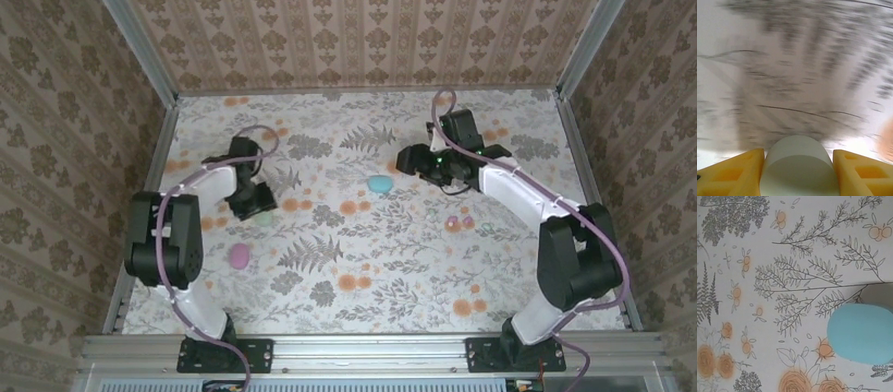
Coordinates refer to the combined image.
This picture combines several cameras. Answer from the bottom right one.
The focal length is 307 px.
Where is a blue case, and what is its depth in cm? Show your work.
Location: (869, 333)
Edge pixels: (864, 362), (874, 304)
Apparent size = sqrt((874 - 864)^2 + (362 - 304)^2) = 59 px
Physical size: about 4.0 cm
Depth = focal length * physical size / apparent size = 307 * 4.0 / 59 = 20.8 cm
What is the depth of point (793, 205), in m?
0.28
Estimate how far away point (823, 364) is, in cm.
25.9
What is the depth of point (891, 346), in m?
0.20
